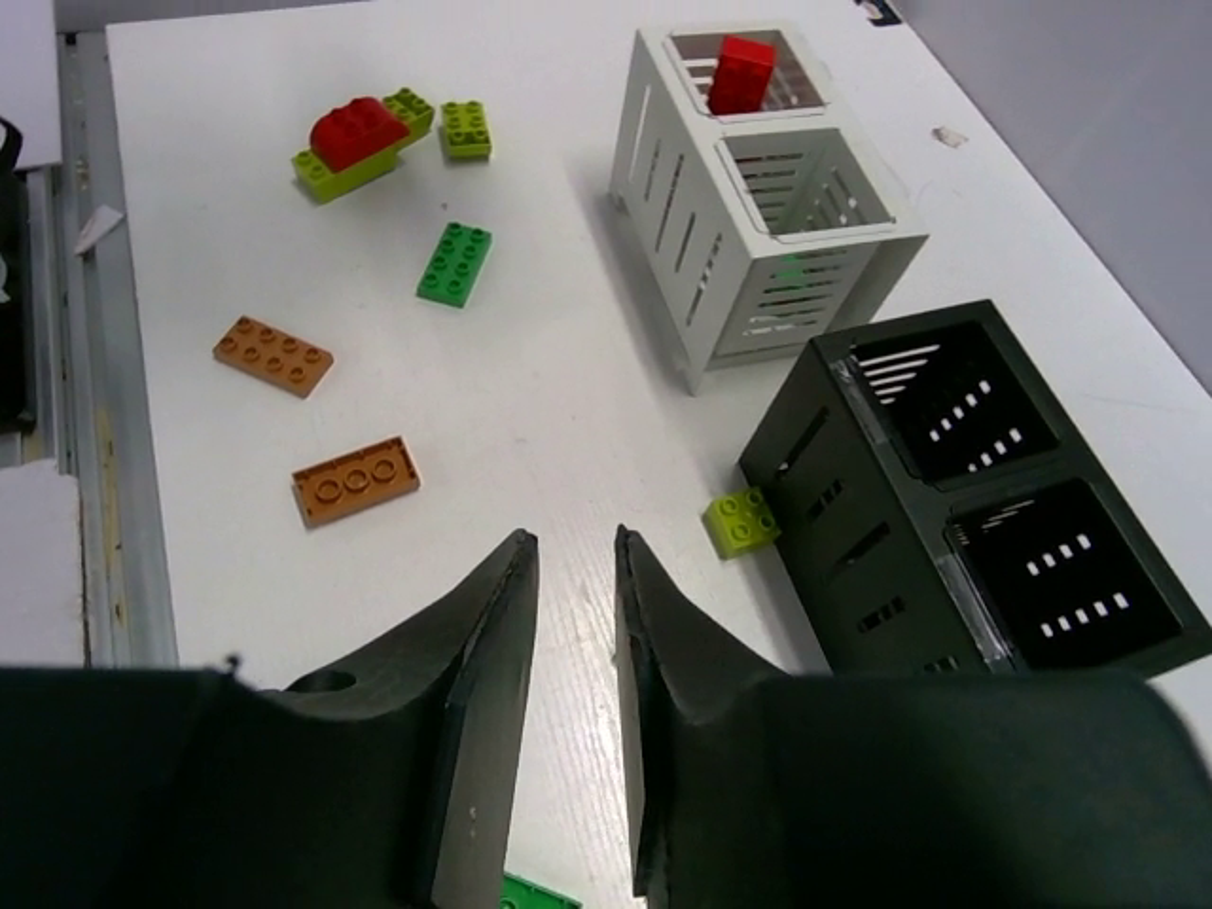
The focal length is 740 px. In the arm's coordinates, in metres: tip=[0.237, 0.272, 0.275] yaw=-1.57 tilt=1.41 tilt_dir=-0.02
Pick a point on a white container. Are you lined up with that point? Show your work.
White container: pixel (760, 266)
Where the gripper would land if it went straight down: (522, 753)
Offset right in the picture ≈ 0.101 m
Offset up in the picture ≈ 0.218 m
Picture right, in the arm's axes = (cos(yaw), sin(yaw)) = (cos(-1.57), sin(-1.57)) = (0.001, -1.000)
Picture up, in the arm's axes = (-sin(yaw), cos(yaw)) = (1.000, 0.001)
Move = offset right * picture right + offset up * picture up = 0.101 * (0.001, -1.000) + 0.218 * (1.000, 0.001) = (0.218, -0.101) m
Target = tip + move = (0.237, 0.272) + (0.218, -0.101) = (0.455, 0.171) m
Length of the move = sqrt(0.218^2 + (-0.101)^2) = 0.240 m
Lined up (within 0.02 m)? 0.240 >= 0.02, so no
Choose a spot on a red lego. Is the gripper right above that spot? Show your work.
Red lego: pixel (747, 61)
Where the gripper would land if it went straight down: (522, 753)
Offset right in the picture ≈ 0.097 m
Offset up in the picture ≈ 0.351 m
Picture right, in the arm's axes = (cos(yaw), sin(yaw)) = (cos(-1.57), sin(-1.57)) = (0.001, -1.000)
Picture up, in the arm's axes = (-sin(yaw), cos(yaw)) = (1.000, 0.001)
Move = offset right * picture right + offset up * picture up = 0.097 * (0.001, -1.000) + 0.351 * (1.000, 0.001) = (0.351, -0.097) m
Target = tip + move = (0.237, 0.272) + (0.351, -0.097) = (0.588, 0.175) m
Length of the move = sqrt(0.351^2 + (-0.097)^2) = 0.364 m
Lined up (within 0.02 m)? 0.364 >= 0.02, so no
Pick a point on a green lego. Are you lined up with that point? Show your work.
Green lego: pixel (451, 269)
Where the gripper would land if it went straight down: (522, 753)
Offset right in the picture ≈ -0.069 m
Offset up in the picture ≈ 0.300 m
Picture right, in the arm's axes = (cos(yaw), sin(yaw)) = (cos(-1.57), sin(-1.57)) = (0.001, -1.000)
Picture up, in the arm's axes = (-sin(yaw), cos(yaw)) = (1.000, 0.001)
Move = offset right * picture right + offset up * picture up = -0.069 * (0.001, -1.000) + 0.300 * (1.000, 0.001) = (0.300, 0.069) m
Target = tip + move = (0.237, 0.272) + (0.300, 0.069) = (0.537, 0.341) m
Length of the move = sqrt(0.300^2 + 0.069^2) = 0.308 m
Lined up (within 0.02 m)? 0.308 >= 0.02, so no
